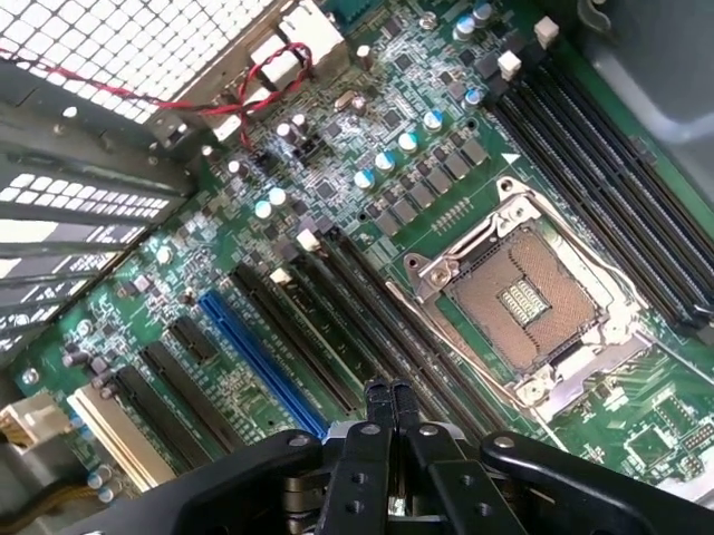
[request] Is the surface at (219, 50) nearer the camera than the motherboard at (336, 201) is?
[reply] Yes.
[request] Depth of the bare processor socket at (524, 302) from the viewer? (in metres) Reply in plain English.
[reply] The estimated depth of the bare processor socket at (524, 302) from the camera is 0.206 metres.
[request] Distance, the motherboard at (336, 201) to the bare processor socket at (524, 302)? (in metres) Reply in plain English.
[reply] distance from the motherboard at (336, 201) to the bare processor socket at (524, 302) is roughly 0.102 metres
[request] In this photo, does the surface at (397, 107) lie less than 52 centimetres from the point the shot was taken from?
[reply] Yes.
